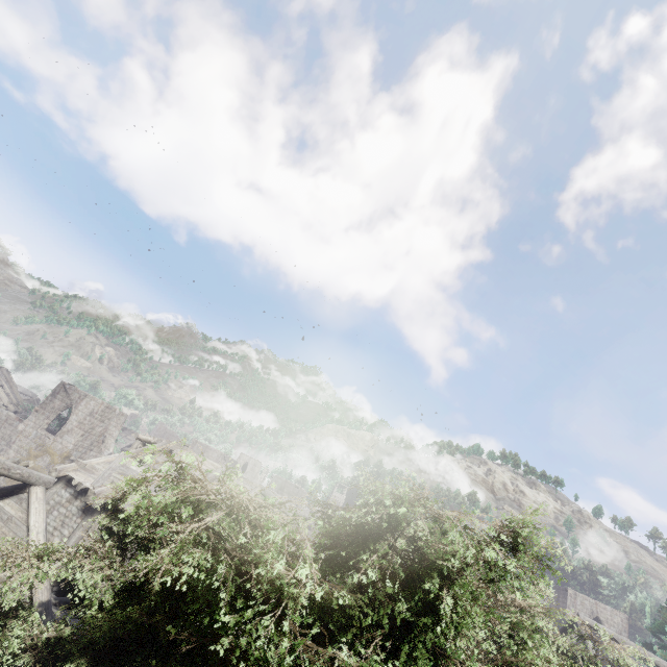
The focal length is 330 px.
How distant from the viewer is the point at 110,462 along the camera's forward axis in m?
17.2

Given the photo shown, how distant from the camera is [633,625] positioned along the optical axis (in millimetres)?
62000

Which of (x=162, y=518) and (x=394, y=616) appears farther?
(x=394, y=616)

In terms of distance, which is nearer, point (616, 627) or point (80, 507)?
point (80, 507)

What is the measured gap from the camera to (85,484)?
14.9 m

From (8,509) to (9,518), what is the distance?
14.9 inches

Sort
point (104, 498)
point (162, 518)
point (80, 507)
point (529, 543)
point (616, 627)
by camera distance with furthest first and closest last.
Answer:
point (616, 627) → point (80, 507) → point (104, 498) → point (529, 543) → point (162, 518)

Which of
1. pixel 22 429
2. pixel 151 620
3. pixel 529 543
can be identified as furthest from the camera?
pixel 22 429

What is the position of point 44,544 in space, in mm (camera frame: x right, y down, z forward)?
(-6450, 4707, 7438)

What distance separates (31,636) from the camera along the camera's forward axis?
7.00 metres

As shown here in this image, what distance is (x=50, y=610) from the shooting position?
984 centimetres

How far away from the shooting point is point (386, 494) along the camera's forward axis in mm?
3916

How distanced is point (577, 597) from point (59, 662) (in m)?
52.0

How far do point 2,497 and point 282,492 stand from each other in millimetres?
39652

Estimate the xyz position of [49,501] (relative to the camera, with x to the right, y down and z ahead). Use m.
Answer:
(-12.87, 7.63, 15.11)

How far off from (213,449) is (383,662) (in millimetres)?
53173

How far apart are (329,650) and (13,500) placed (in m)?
14.2

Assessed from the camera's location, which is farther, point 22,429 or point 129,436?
point 129,436

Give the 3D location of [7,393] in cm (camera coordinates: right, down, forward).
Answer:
(-3693, 679, 3781)

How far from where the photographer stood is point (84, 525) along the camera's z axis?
14242 millimetres

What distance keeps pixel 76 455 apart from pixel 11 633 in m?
28.7

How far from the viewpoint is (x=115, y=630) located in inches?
232

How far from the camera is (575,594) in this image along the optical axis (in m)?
38.5
